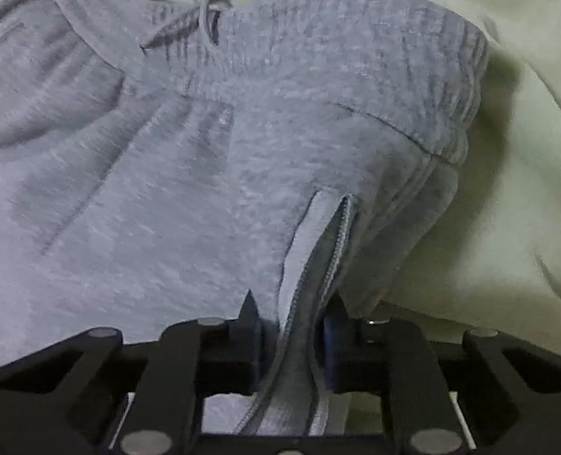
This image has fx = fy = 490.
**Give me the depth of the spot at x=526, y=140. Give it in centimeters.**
19.5 centimeters

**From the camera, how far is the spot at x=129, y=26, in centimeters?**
27.7 centimeters

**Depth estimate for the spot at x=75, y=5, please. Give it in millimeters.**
295 millimeters

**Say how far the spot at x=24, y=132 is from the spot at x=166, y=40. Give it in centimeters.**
11.7 centimeters

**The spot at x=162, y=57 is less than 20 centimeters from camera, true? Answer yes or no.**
no

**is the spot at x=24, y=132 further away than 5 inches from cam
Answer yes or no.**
yes

